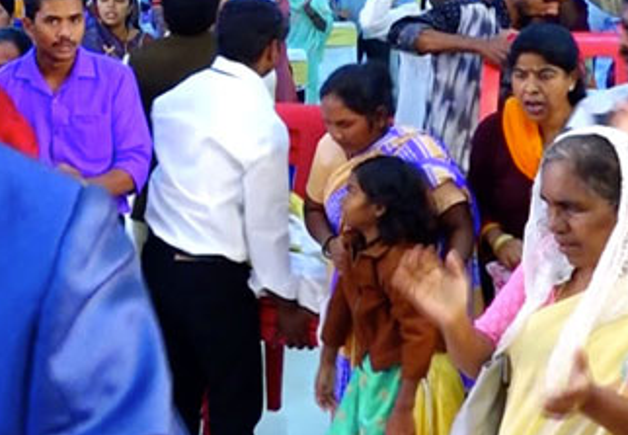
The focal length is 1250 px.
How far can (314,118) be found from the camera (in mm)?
4086

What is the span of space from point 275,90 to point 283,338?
1.78 metres

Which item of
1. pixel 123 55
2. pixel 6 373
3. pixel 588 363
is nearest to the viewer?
pixel 6 373

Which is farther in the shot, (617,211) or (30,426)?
(617,211)

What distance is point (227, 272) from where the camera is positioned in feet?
10.4

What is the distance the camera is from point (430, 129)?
4.22 metres

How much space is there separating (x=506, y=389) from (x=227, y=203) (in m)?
1.00

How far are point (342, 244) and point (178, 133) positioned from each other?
0.61 meters

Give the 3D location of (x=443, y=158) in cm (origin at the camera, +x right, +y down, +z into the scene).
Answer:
(31, -14, 300)

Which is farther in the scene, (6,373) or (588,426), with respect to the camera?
(588,426)

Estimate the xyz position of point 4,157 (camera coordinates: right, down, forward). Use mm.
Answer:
(-194, -38, 774)

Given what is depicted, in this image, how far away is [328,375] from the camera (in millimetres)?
3024

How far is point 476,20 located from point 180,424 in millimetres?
3453

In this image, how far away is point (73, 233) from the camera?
75 cm

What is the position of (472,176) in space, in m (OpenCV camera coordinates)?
(0.40, -0.10, 3.21)

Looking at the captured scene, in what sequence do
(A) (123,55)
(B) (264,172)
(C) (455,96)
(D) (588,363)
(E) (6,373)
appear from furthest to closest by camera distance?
(A) (123,55) > (C) (455,96) > (B) (264,172) > (D) (588,363) > (E) (6,373)

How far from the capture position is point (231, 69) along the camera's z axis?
3.14m

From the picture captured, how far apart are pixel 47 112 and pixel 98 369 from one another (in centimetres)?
269

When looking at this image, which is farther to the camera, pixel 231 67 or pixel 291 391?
pixel 291 391

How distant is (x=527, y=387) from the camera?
2.20m

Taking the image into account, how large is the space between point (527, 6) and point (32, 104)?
6.04 feet

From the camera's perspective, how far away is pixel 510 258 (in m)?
3.01

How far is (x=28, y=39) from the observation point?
4261 millimetres
